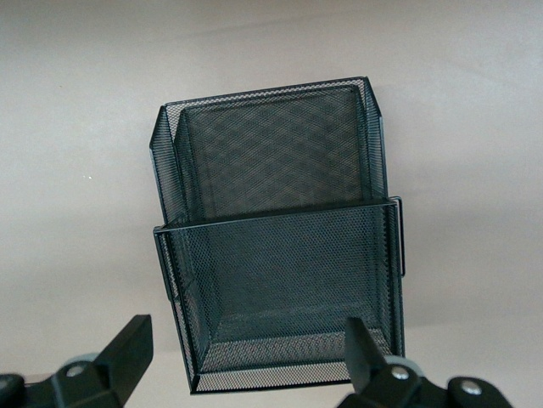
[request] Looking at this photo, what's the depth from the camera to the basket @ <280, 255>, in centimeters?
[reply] ~48.2 cm
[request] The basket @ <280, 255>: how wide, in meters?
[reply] ~0.264 m
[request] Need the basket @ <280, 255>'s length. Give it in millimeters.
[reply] ~378 mm
